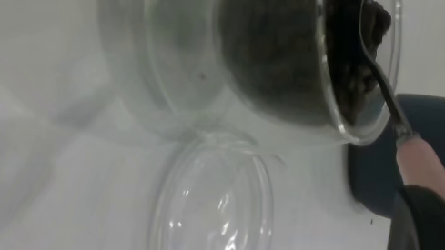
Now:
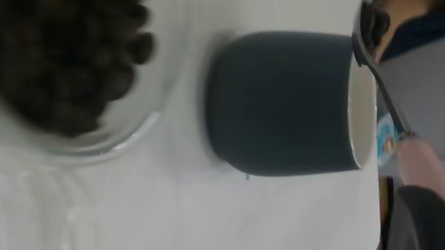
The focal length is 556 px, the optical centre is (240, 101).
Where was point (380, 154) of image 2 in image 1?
out of view
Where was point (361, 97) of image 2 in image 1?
out of view
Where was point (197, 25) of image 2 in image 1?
hidden
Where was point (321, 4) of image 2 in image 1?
[437, 79]
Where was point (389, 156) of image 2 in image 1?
out of view
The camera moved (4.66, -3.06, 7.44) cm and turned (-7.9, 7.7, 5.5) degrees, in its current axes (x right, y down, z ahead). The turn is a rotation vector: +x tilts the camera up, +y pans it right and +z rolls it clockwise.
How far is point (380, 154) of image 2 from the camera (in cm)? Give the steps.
In image 1: out of view, so can't triangulate
Depth ≈ 141.0 cm
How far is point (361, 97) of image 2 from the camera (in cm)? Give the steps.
In image 1: out of view, so can't triangulate
Depth ≈ 35.7 cm
